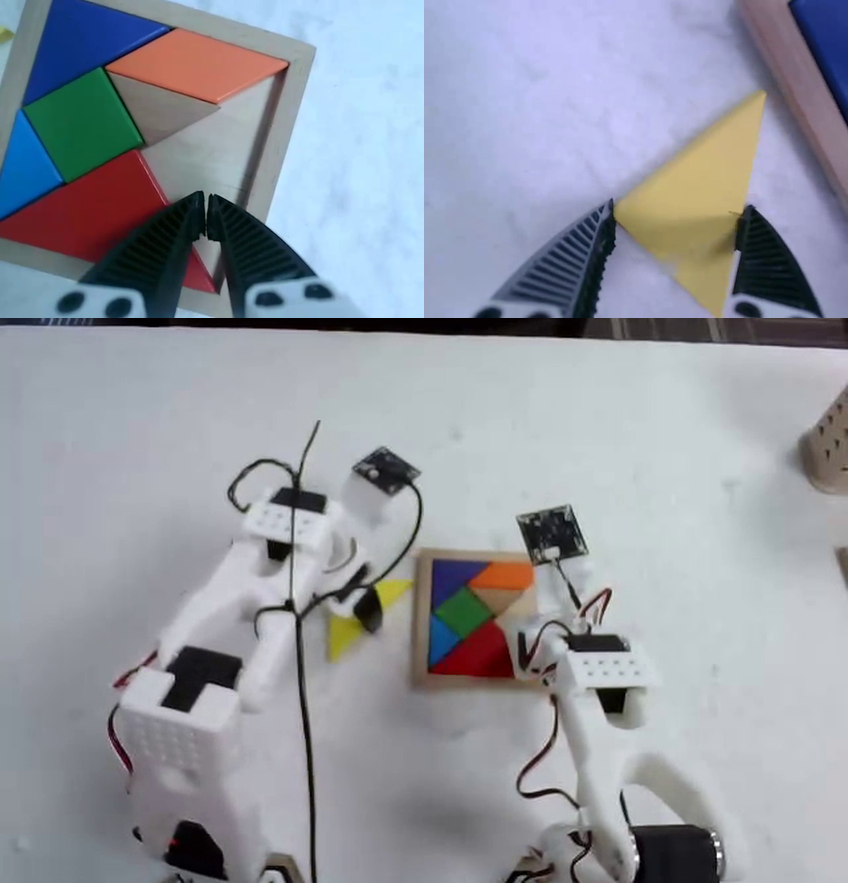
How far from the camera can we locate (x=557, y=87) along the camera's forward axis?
10.7cm

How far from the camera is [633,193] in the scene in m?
0.121

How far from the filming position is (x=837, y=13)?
0.294 feet

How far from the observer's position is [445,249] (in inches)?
5.20

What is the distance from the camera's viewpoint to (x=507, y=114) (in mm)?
111

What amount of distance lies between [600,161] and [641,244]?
1.49 inches

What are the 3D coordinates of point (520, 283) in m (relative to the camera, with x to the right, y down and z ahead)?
(-0.033, 0.035, 0.085)

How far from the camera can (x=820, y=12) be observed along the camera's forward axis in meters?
0.090

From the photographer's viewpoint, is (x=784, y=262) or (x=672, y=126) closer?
(x=784, y=262)

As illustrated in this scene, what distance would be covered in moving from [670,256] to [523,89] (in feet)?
0.284

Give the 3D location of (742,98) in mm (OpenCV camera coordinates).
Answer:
(39, -22, 110)

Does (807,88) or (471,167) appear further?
(471,167)

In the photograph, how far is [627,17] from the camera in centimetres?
9.8

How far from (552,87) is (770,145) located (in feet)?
0.277

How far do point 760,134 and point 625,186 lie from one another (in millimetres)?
56

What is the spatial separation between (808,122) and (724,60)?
0.035 m

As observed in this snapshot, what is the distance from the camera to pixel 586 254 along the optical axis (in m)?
0.096

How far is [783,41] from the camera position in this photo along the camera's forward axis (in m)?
0.094

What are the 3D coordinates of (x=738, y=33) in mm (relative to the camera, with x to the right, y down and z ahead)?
(35, -43, 102)

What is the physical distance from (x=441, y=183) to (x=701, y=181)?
0.343 ft
